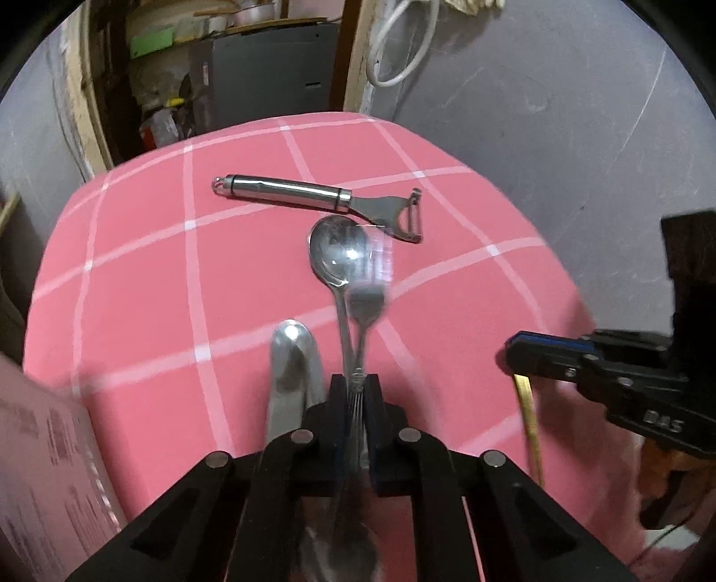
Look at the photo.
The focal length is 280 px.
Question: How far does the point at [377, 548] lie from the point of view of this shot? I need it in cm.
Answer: It's roughly 9.0 centimeters from the lens.

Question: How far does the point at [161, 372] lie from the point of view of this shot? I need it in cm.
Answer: It's roughly 12.4 centimeters from the lens.

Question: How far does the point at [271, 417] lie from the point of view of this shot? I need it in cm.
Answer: It's roughly 11.8 centimeters from the lens.

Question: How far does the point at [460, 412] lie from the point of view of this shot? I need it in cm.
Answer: It's roughly 13.3 centimeters from the lens.

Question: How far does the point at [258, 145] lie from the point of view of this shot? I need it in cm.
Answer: It's roughly 21.9 centimeters from the lens.

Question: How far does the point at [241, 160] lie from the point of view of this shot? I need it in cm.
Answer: It's roughly 20.8 centimeters from the lens.

